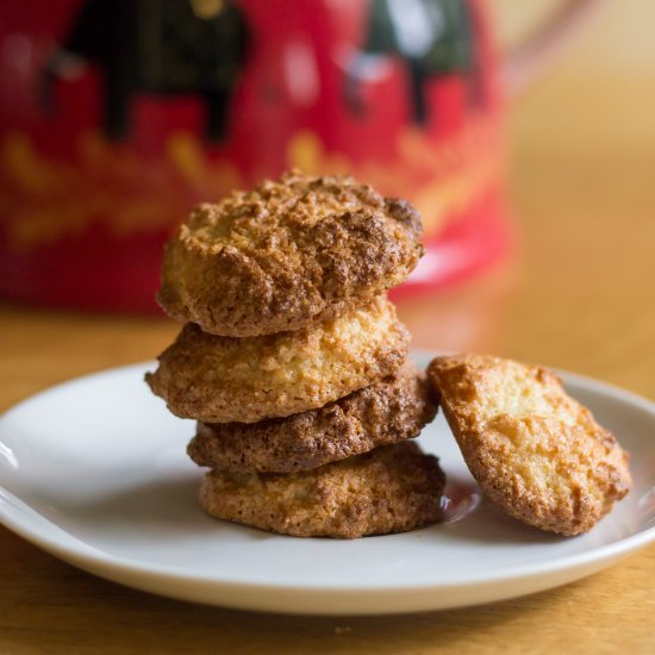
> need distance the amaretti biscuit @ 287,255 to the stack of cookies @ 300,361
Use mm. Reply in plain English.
Straight-line distance, the amaretti biscuit @ 287,255 to the stack of cookies @ 300,361: 20 millimeters.
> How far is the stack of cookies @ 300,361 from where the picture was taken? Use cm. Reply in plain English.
The camera is separated from the stack of cookies @ 300,361 by 35.3 centimeters.
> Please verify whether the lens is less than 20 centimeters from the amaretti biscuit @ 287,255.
nope
